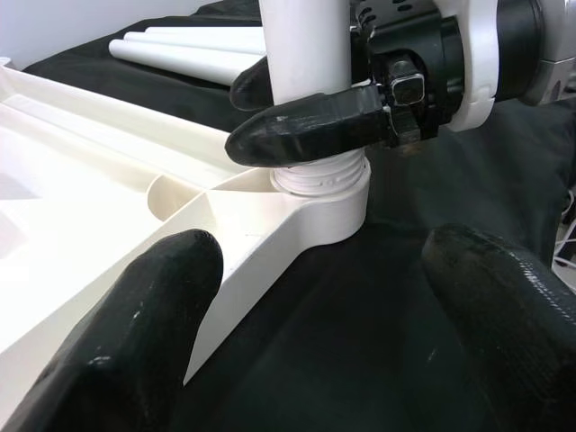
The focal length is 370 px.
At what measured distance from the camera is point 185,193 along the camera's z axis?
8.22 inches

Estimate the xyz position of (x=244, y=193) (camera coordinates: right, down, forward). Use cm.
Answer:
(-2.5, -1.3, 19.1)

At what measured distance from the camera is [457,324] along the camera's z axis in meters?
0.083

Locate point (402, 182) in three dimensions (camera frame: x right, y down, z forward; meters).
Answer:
(0.072, -0.024, 0.238)

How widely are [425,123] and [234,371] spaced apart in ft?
0.429

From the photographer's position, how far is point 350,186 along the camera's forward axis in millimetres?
189

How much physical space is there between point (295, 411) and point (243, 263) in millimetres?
62

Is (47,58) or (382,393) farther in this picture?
(47,58)

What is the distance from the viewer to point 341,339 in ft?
0.527

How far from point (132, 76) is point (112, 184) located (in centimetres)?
21.9

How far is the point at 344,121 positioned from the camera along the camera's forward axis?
142 millimetres

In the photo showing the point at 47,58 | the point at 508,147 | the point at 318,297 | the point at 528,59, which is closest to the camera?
the point at 528,59

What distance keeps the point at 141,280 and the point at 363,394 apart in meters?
0.110

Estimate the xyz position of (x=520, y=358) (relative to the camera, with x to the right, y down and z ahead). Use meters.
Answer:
(0.040, 0.024, 0.063)

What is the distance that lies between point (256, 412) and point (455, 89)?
147mm

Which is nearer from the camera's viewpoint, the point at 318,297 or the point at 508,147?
the point at 318,297

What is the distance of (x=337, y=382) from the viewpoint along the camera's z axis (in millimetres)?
147

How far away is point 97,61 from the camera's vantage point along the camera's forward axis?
0.464 m

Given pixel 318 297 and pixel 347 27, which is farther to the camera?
pixel 318 297

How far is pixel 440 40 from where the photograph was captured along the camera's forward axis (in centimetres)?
13.3

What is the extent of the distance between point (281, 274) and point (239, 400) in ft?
0.215

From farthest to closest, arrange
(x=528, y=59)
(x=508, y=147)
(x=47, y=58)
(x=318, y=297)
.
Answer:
1. (x=47, y=58)
2. (x=508, y=147)
3. (x=318, y=297)
4. (x=528, y=59)

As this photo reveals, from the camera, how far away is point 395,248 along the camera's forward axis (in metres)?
0.196
